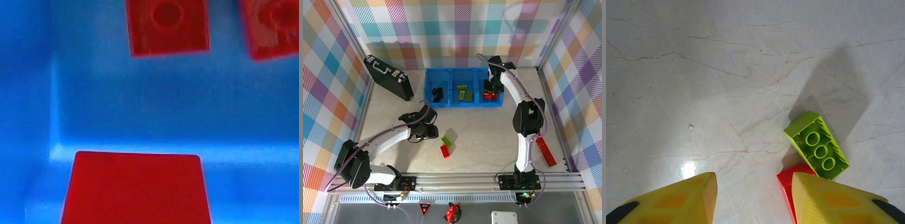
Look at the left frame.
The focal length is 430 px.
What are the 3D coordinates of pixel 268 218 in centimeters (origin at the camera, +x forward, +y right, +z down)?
(15.6, 4.3, 3.8)

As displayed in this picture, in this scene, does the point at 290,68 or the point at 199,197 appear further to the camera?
the point at 290,68

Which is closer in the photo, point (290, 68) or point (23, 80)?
point (23, 80)

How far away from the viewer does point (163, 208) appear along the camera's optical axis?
0.303ft

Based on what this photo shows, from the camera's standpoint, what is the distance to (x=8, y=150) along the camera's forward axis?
0.152 m

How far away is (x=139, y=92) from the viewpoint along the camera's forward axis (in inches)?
7.92

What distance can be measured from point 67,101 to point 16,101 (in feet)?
0.154

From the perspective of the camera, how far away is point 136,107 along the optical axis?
0.666ft

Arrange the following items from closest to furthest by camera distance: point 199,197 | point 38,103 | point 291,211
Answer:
point 199,197 → point 291,211 → point 38,103

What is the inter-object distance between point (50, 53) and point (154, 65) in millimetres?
49

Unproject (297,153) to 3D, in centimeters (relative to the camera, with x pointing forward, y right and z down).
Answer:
(19.9, 6.7, 1.9)

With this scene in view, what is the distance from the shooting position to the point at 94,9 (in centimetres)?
19.4

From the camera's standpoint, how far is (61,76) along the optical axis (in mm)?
202

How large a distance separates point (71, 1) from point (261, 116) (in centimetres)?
10.1

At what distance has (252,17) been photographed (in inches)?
6.84

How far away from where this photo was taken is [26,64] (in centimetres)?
16.9

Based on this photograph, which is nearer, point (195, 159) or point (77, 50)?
point (195, 159)

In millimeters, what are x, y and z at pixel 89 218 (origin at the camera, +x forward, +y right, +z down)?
(89, -13, 22)

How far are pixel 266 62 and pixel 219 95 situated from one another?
0.025m

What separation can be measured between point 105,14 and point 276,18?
74 millimetres

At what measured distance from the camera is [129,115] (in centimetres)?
20.4

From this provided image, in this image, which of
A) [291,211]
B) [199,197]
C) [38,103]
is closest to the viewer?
[199,197]
